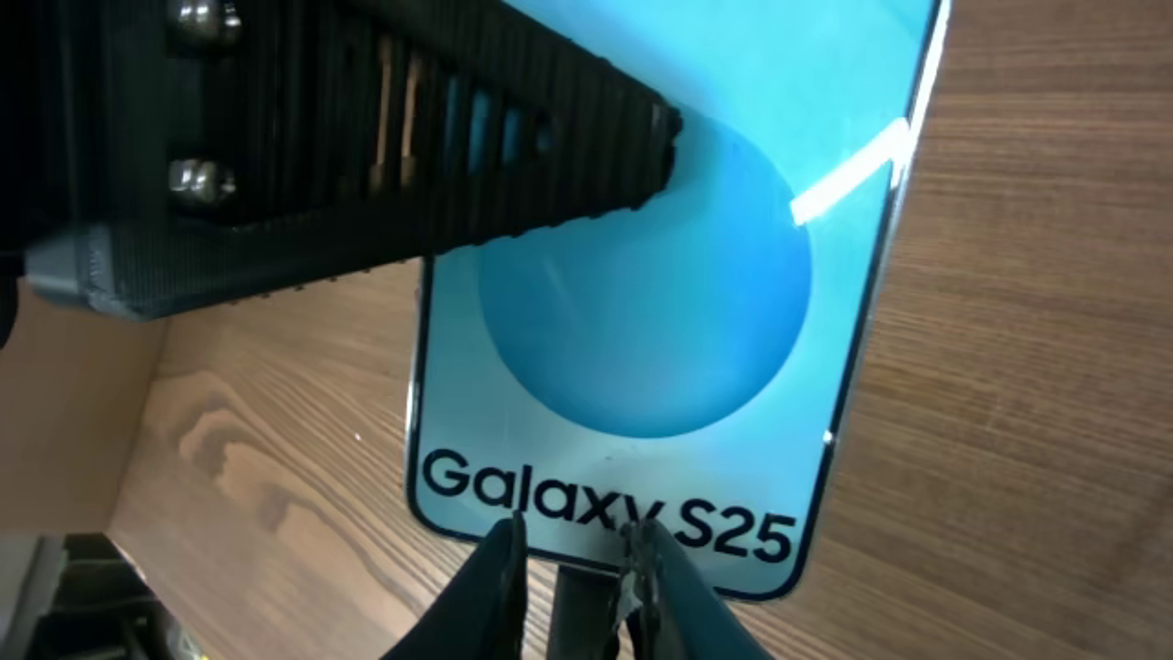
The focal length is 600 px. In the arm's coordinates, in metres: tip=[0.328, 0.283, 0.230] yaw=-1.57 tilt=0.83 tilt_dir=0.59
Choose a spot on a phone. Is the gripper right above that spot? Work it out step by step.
Phone: at (646, 336)
Going straight down, the gripper lands at: (589, 544)
Gap right in the picture ≈ 0.014 m
Gap up in the picture ≈ 0.033 m
Picture right, in the arm's axes = (cos(yaw), sin(yaw)) = (cos(-1.57), sin(-1.57)) = (0.001, -1.000)
Picture up, in the arm's axes = (-sin(yaw), cos(yaw)) = (1.000, 0.001)
Move = gap right × picture right + gap up × picture up = 0.014 × (0.001, -1.000) + 0.033 × (1.000, 0.001) = (0.033, -0.014) m
New position = tip + move = (0.328, 0.283) + (0.033, -0.014) = (0.361, 0.269) m
Length of the move = √(0.033² + (-0.014)²) = 0.036 m
Lined up (within 0.02 m)? 0.036 ≥ 0.02, so no
